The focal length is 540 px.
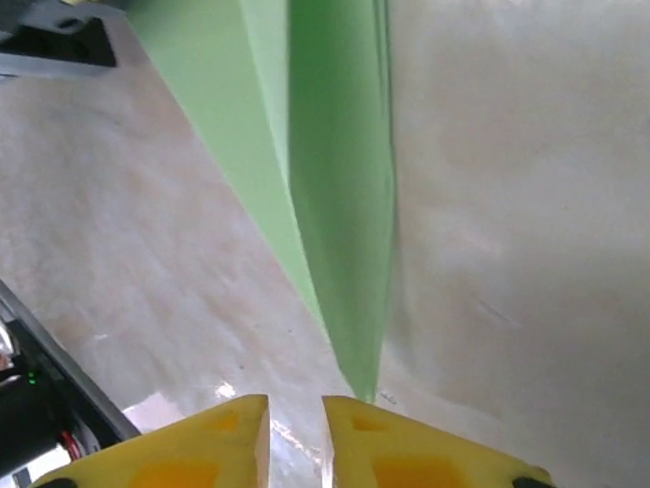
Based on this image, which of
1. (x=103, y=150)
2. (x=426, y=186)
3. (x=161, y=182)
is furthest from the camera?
(x=103, y=150)

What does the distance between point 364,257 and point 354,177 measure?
18 mm

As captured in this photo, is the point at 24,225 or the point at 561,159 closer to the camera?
the point at 561,159

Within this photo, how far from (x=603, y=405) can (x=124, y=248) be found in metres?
0.19

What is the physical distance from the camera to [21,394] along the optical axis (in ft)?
1.27

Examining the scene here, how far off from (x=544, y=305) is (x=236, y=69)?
8.9 cm

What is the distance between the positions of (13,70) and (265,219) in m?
0.07

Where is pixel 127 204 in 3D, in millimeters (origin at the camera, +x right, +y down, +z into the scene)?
(-79, -16, 213)

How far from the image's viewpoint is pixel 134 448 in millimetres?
72

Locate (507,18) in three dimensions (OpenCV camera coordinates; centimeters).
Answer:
(2.8, -3.5, 8.4)

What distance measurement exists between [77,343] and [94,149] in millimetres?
172

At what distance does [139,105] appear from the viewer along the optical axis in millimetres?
179

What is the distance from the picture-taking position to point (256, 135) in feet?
0.45

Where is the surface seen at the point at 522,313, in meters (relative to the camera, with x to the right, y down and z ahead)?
(0.036, 0.013, 0.101)

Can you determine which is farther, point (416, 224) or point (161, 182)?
point (161, 182)

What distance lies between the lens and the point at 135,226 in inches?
8.43

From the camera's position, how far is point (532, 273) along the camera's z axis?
0.10m

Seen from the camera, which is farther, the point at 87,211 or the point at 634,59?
the point at 87,211

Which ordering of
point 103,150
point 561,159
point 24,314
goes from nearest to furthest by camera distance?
point 561,159, point 103,150, point 24,314

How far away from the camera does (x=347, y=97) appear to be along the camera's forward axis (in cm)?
11.0

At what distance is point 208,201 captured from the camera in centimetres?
16.7

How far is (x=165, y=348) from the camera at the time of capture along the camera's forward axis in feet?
0.76

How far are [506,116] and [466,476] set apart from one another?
0.182ft
